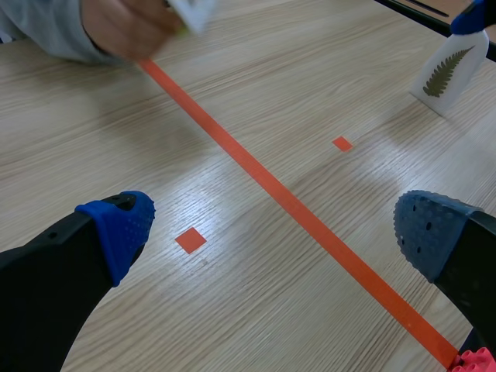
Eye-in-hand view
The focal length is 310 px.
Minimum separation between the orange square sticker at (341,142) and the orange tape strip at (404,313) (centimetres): 9.7
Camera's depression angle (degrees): 52
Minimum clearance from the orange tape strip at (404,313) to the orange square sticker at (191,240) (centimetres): 8.2
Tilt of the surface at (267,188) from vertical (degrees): 90
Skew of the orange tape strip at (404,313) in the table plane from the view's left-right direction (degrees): 50
